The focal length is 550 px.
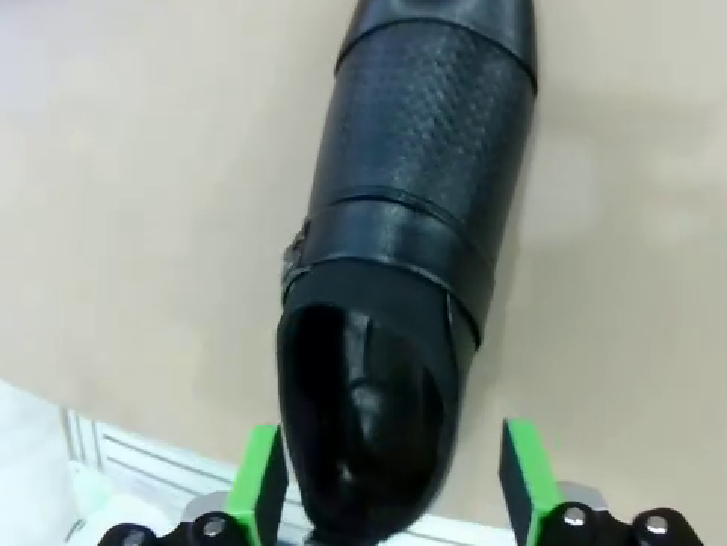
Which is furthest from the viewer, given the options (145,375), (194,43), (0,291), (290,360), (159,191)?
(0,291)

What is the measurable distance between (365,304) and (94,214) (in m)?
0.240

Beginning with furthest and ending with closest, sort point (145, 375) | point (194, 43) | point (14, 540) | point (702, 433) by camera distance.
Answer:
point (14, 540), point (145, 375), point (194, 43), point (702, 433)

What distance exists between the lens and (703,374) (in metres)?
0.222

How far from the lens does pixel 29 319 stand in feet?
1.207

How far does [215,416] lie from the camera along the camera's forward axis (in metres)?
0.321

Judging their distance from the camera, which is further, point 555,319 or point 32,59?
point 32,59

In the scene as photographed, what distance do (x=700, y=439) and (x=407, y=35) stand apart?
9.06 inches

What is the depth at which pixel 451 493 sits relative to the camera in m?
0.281

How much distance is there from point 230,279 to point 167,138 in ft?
0.287

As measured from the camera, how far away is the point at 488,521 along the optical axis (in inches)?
10.92

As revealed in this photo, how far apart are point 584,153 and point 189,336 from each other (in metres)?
0.236

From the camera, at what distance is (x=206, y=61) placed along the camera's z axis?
0.892 ft

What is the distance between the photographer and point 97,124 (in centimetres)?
30.6

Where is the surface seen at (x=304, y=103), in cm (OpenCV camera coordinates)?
(-2.9, -8.2, 25.9)

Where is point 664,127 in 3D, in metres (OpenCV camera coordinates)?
(0.128, -0.064, 0.207)

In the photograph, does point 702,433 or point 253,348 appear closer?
point 702,433

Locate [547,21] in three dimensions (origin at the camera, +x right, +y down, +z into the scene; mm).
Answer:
(79, -110, 213)

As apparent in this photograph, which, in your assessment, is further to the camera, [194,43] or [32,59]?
[32,59]

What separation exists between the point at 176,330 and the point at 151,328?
0.064ft

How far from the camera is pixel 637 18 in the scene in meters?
0.199

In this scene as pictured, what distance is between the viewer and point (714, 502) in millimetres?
231

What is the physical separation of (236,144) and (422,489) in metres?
0.191
